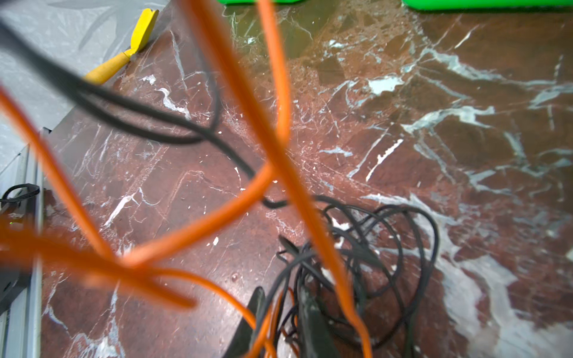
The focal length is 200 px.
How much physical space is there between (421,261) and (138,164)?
0.892 ft

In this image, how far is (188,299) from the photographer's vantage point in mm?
133

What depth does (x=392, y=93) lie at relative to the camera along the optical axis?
0.136 meters

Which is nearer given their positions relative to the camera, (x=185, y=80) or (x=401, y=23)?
(x=401, y=23)

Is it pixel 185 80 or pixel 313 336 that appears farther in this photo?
pixel 185 80

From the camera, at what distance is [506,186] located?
93 millimetres

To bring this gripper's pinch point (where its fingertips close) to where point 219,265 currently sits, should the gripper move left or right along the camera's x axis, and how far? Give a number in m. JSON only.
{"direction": "left", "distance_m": 0.040}

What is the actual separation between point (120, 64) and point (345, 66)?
44.4 centimetres

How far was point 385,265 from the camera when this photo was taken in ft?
0.328

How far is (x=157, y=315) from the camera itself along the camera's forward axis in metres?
0.142

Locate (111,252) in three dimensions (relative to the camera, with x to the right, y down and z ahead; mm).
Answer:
(-157, 64, 189)

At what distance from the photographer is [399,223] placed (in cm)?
10.5

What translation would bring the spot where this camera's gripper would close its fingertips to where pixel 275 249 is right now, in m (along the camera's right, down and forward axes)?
(-0.002, -0.010, 0.032)

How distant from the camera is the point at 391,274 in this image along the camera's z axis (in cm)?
9.8

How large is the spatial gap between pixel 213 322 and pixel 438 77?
20.1 cm

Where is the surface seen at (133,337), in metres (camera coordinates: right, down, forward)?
(-0.103, 0.105, 0.143)

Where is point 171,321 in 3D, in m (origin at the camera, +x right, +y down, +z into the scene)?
(-0.073, 0.089, 0.136)

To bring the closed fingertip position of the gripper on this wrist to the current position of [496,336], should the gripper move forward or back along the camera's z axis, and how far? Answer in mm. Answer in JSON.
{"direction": "back", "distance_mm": 17}

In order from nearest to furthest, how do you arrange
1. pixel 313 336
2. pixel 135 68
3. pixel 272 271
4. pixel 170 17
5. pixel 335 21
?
pixel 313 336 < pixel 272 271 < pixel 335 21 < pixel 135 68 < pixel 170 17

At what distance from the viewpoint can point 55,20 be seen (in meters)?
0.407

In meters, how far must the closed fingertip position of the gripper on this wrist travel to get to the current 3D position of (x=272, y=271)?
0.027

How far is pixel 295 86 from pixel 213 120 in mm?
89

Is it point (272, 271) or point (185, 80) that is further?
point (185, 80)

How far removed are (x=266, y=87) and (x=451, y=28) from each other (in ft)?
0.467

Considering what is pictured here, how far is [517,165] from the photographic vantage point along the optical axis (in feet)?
0.311

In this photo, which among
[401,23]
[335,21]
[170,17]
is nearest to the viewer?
[401,23]

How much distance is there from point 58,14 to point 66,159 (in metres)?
0.305
